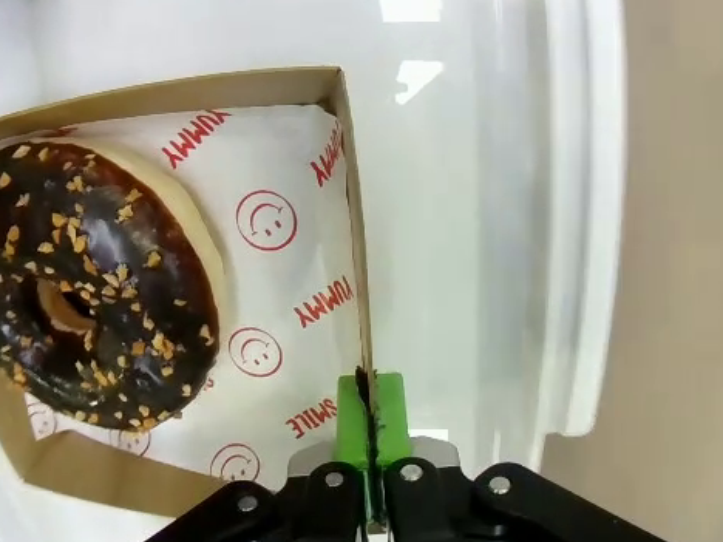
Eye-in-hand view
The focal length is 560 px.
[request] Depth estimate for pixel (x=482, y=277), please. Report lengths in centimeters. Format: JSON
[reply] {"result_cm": 16.3}
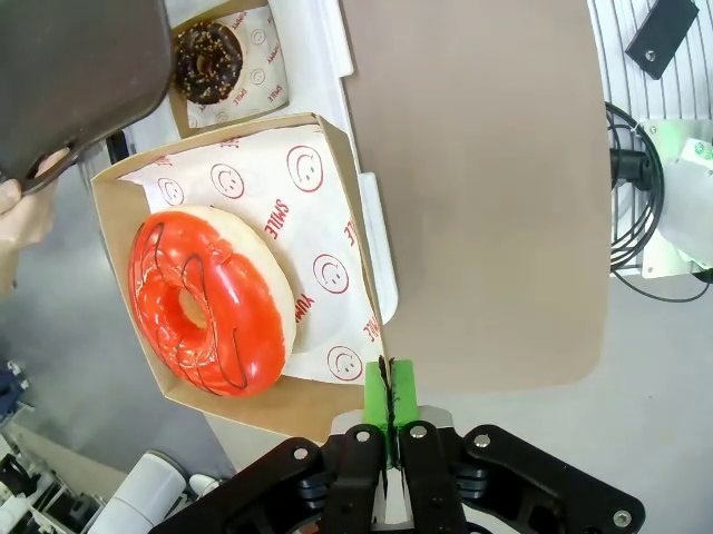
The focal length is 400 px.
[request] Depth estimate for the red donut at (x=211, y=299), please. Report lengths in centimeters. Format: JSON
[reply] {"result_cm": 14.5}
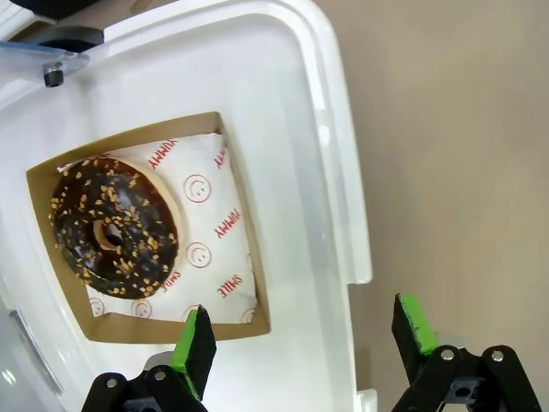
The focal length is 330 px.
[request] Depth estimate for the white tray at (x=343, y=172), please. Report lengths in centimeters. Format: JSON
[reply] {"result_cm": 17.3}
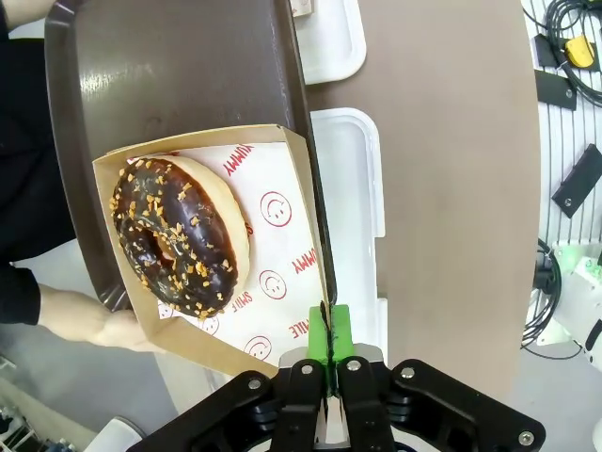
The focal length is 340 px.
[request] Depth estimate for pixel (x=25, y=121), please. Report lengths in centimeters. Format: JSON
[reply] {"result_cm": 40.2}
